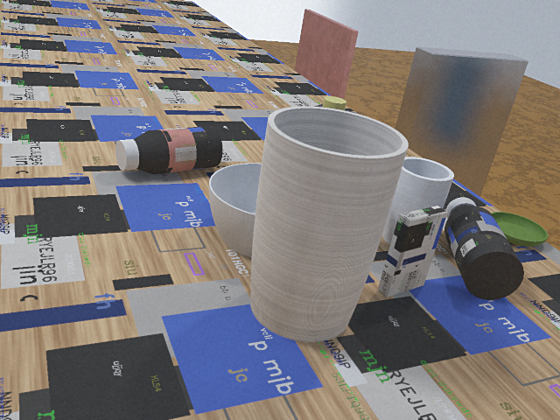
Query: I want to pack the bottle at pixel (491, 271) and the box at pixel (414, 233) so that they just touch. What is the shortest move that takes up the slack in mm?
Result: 27
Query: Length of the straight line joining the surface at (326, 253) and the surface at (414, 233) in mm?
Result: 109
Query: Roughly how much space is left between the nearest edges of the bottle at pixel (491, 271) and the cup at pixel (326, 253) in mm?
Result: 100
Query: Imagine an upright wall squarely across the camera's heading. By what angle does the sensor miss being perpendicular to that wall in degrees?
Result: 63
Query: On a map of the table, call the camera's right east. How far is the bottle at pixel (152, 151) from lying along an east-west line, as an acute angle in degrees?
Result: 35
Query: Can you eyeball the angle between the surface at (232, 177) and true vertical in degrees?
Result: 9
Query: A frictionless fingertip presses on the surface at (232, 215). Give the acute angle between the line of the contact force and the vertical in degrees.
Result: 83
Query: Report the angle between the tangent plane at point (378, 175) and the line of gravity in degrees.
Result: 0
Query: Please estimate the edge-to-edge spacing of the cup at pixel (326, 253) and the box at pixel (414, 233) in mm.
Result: 31
